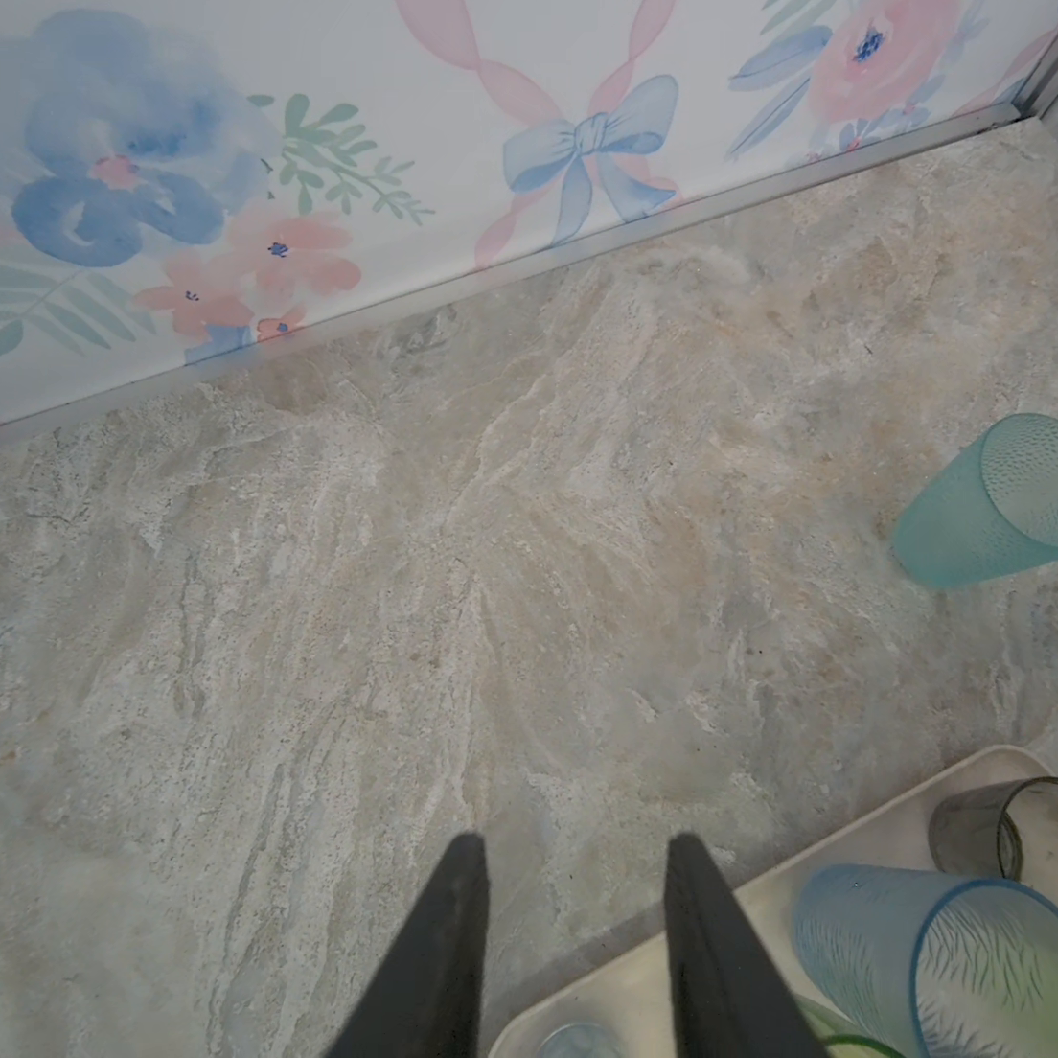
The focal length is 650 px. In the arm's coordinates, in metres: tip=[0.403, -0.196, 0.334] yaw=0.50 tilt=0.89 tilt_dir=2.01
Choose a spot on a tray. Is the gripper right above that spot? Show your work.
Tray: pixel (619, 996)
Spot straight below the gripper: (546, 814)
Offset right in the picture ≈ 0.042 m
Offset up in the picture ≈ -0.086 m
Picture right, in the arm's axes = (cos(yaw), sin(yaw)) = (cos(0.50), sin(0.50)) = (0.878, 0.479)
Picture up, in the arm's axes = (-sin(yaw), cos(yaw)) = (-0.479, 0.878)
Move = offset right · picture right + offset up · picture up = 0.042 · (0.878, 0.479) + (-0.086) · (-0.479, 0.878) = (0.078, -0.055) m
Goal = tip + move = (0.403, -0.196) + (0.078, -0.055) = (0.481, -0.251) m
Distance to move = √(0.078² + (-0.055)²) = 0.095 m
Lined up (within 0.02 m)? 0.095 ≥ 0.02, so no
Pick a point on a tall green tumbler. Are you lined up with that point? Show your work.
Tall green tumbler: pixel (1015, 504)
Spot straight below the gripper: (546, 814)
Offset right in the picture ≈ 0.257 m
Offset up in the picture ≈ 0.147 m
Picture right, in the arm's axes = (cos(yaw), sin(yaw)) = (cos(0.50), sin(0.50)) = (0.878, 0.479)
Picture up, in the arm's axes = (-sin(yaw), cos(yaw)) = (-0.479, 0.878)
Move = offset right · picture right + offset up · picture up = 0.257 · (0.878, 0.479) + 0.147 · (-0.479, 0.878) = (0.155, 0.252) m
Goal = tip + move = (0.403, -0.196) + (0.155, 0.252) = (0.558, 0.056) m
Distance to move = √(0.155² + 0.252²) = 0.296 m
Lined up (within 0.02 m)? 0.296 ≥ 0.02, so no
